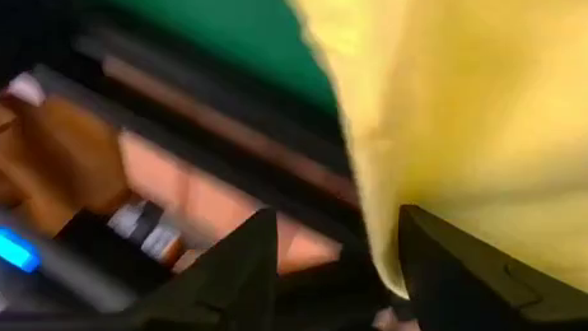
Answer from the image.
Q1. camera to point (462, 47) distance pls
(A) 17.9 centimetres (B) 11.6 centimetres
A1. B

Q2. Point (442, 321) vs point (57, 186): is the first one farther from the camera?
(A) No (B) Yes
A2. A

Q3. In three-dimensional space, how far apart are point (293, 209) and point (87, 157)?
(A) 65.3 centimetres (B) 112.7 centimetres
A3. A

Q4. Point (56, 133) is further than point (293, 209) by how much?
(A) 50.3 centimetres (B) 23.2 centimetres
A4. A

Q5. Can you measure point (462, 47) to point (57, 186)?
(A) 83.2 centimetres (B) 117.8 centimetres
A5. A

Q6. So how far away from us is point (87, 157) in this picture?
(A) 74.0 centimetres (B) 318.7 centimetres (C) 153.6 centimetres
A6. A

